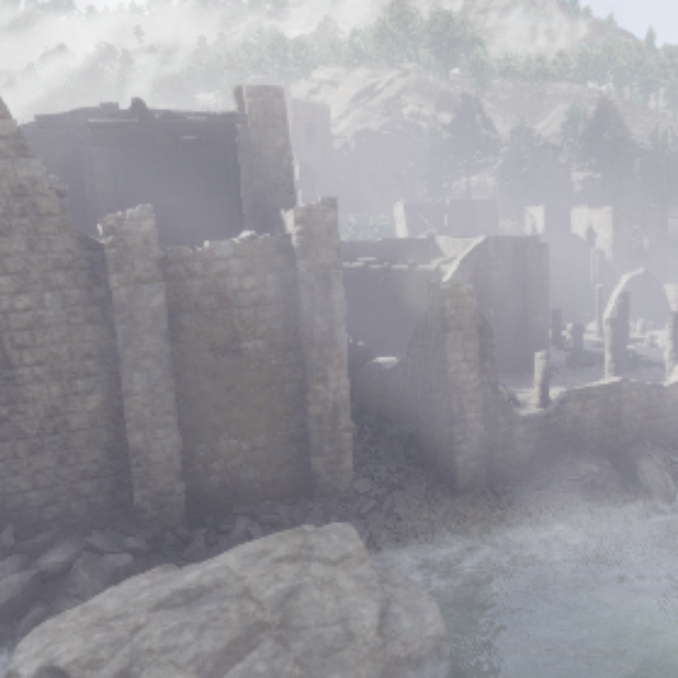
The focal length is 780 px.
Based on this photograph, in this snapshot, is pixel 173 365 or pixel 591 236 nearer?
pixel 173 365

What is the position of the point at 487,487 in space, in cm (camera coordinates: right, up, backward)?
(537, -535, -2702)

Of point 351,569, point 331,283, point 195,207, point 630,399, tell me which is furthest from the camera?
point 195,207

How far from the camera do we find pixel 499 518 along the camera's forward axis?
25.0 metres

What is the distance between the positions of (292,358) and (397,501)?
6078 millimetres

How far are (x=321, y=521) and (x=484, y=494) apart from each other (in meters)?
6.16

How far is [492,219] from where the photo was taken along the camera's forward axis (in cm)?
5898

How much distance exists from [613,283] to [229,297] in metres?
45.2

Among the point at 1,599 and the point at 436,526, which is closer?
the point at 1,599

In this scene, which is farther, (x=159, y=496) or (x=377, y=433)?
(x=377, y=433)

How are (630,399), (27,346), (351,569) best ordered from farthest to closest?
1. (630,399)
2. (27,346)
3. (351,569)

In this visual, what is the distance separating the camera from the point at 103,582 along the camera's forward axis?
20.9 m

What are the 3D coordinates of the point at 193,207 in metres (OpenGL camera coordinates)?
(-5.32, 4.96, -32.18)

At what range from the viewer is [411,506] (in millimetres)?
25688

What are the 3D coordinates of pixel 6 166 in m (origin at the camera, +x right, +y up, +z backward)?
(-7.97, 4.18, -21.60)

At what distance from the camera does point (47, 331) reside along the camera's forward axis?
22235 millimetres

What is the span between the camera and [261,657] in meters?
15.2

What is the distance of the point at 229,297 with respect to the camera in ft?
76.9

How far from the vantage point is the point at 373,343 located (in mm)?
46525

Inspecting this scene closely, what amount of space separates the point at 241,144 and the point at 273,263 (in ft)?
20.3

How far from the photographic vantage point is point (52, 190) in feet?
72.0

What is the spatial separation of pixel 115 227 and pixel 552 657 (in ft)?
51.4

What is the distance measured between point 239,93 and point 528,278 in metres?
17.0
